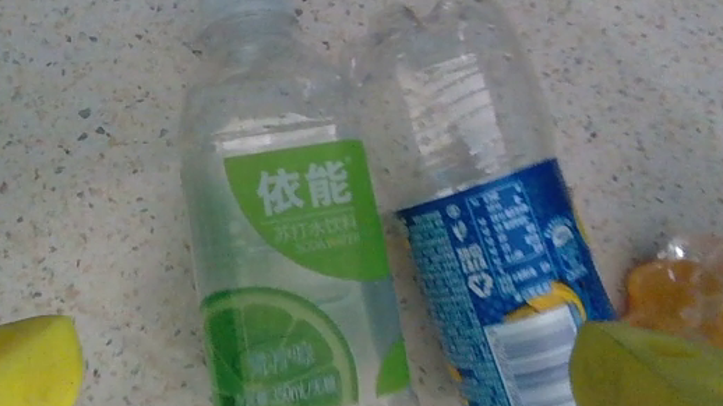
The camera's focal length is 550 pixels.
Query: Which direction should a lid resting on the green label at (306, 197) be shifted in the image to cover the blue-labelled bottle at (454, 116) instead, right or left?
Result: right
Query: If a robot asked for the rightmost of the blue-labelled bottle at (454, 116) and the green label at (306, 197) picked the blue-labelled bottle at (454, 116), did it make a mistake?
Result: no
